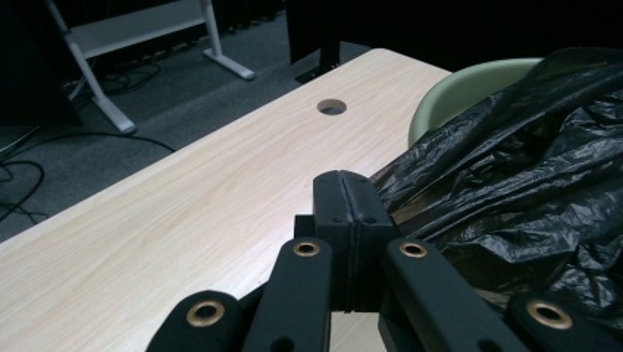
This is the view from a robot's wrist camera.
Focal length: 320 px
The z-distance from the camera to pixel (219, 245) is 35.0 centimetres.
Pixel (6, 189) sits 134.5 centimetres from the camera.
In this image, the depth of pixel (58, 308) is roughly 30.4 centimetres.
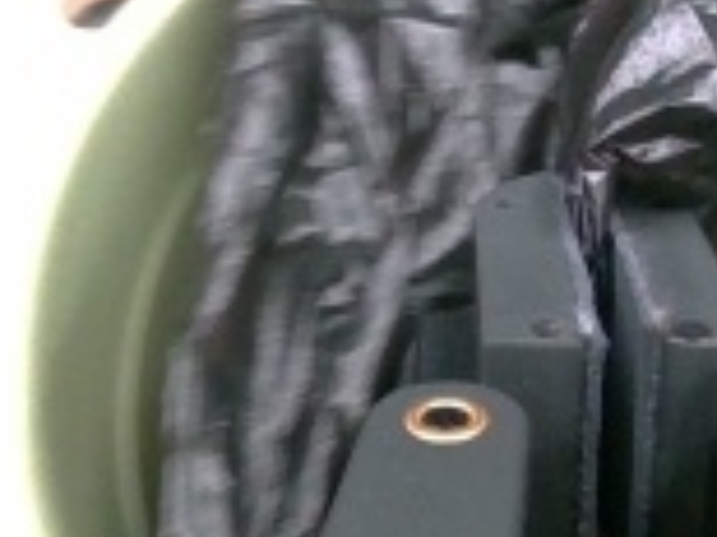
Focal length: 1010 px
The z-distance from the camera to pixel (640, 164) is 9.9 centimetres.
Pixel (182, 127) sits 18.1 centimetres from the camera.
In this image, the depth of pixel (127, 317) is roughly 16.9 centimetres.
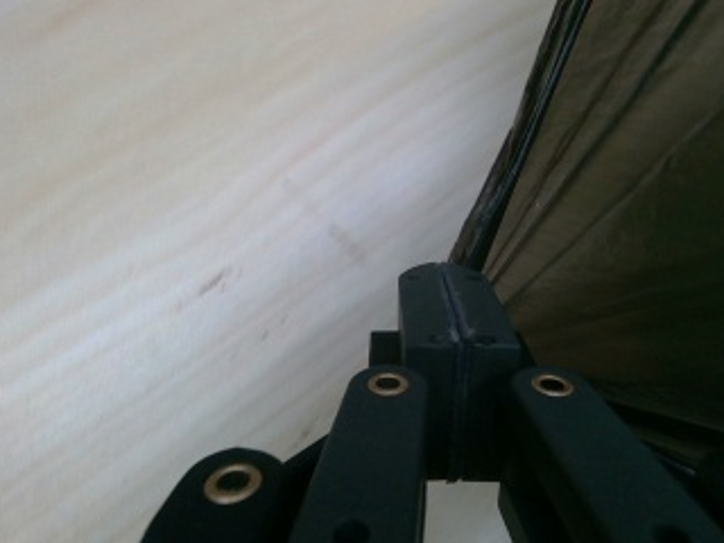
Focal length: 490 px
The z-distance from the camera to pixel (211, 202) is 18.4 centimetres.
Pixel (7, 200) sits 18.3 centimetres from the camera.
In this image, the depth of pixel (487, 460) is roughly 8.2 centimetres.
